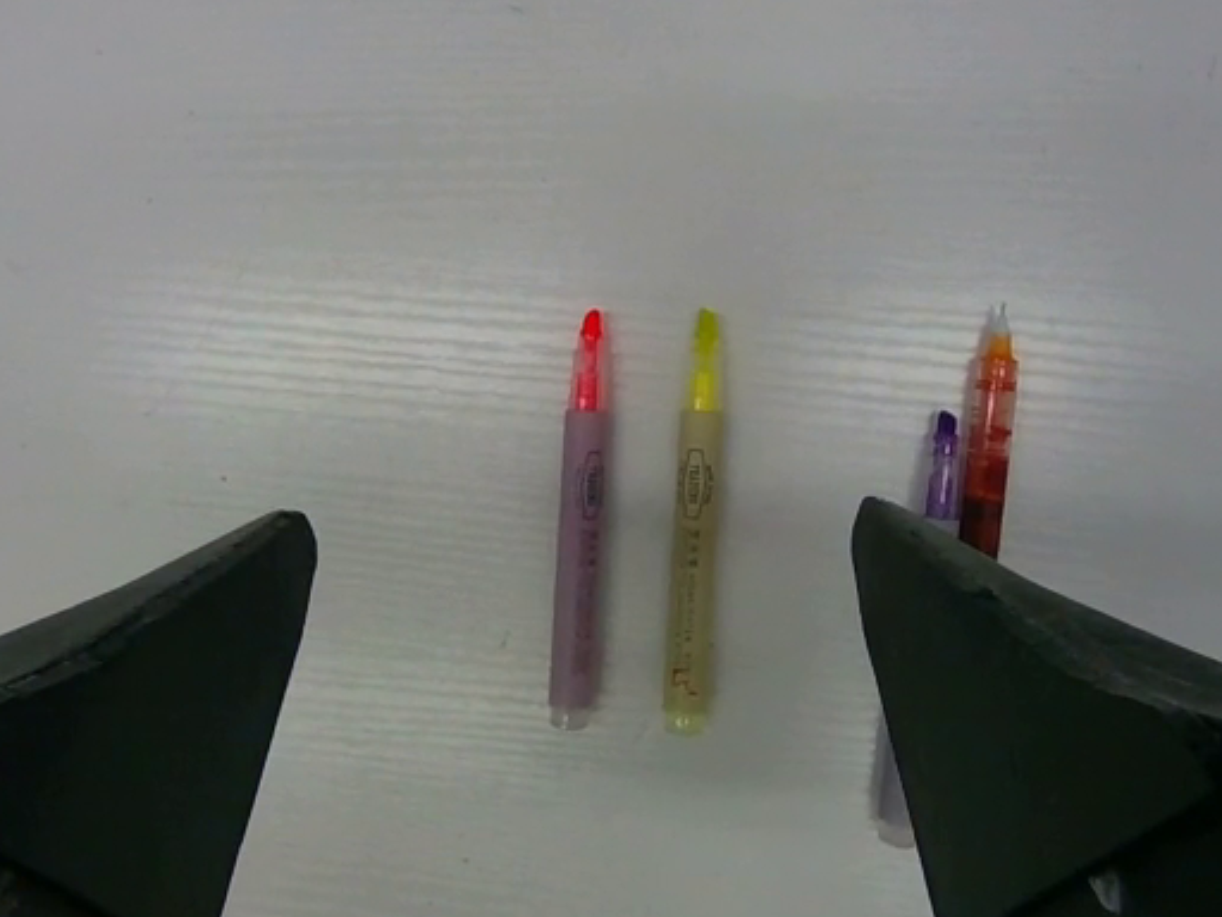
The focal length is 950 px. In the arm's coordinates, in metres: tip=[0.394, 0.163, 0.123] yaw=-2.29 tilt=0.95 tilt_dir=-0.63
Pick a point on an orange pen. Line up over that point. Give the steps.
Orange pen: at (986, 459)
Going straight down, the gripper lands at: (641, 505)
Error right in the picture ≈ 0.085 m
Error up in the picture ≈ 0.011 m
Picture right, in the arm's axes = (cos(yaw), sin(yaw)) = (cos(-2.29), sin(-2.29)) = (-0.659, -0.752)
Picture up, in the arm's axes = (-sin(yaw), cos(yaw)) = (0.752, -0.659)
Move = error right * picture right + error up * picture up = 0.085 * (-0.659, -0.752) + 0.011 * (0.752, -0.659) = (-0.048, -0.071) m
Goal = tip + move = (0.394, 0.163) + (-0.048, -0.071) = (0.346, 0.092) m
Distance to move = sqrt((-0.048)^2 + (-0.071)^2) = 0.086 m
Lined up already (within 0.02 m)? 0.086 >= 0.02, so no
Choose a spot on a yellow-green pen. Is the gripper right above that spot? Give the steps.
Yellow-green pen: at (700, 433)
Going straight down, the gripper lands at: (641, 505)
Error right in the picture ≈ 0.016 m
Error up in the picture ≈ 0.018 m
Picture right, in the arm's axes = (cos(yaw), sin(yaw)) = (cos(-2.29), sin(-2.29)) = (-0.659, -0.752)
Picture up, in the arm's axes = (-sin(yaw), cos(yaw)) = (0.752, -0.659)
Move = error right * picture right + error up * picture up = 0.016 * (-0.659, -0.752) + 0.018 * (0.752, -0.659) = (0.003, -0.024) m
Goal = tip + move = (0.394, 0.163) + (0.003, -0.024) = (0.397, 0.139) m
Distance to move = sqrt(0.003^2 + (-0.024)^2) = 0.024 m
Lined up (within 0.02 m)? 0.024 >= 0.02, so no
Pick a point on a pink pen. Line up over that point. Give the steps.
Pink pen: at (585, 452)
Going straight down, the gripper lands at: (641, 505)
Error right in the picture ≈ -0.013 m
Error up in the picture ≈ 0.014 m
Picture right, in the arm's axes = (cos(yaw), sin(yaw)) = (cos(-2.29), sin(-2.29)) = (-0.659, -0.752)
Picture up, in the arm's axes = (-sin(yaw), cos(yaw)) = (0.752, -0.659)
Move = error right * picture right + error up * picture up = -0.013 * (-0.659, -0.752) + 0.014 * (0.752, -0.659) = (0.019, 0.001) m
Goal = tip + move = (0.394, 0.163) + (0.019, 0.001) = (0.413, 0.164) m
Distance to move = sqrt(0.019^2 + 0.001^2) = 0.019 m
Lined up already (within 0.02 m)? 0.019 < 0.02, so yes
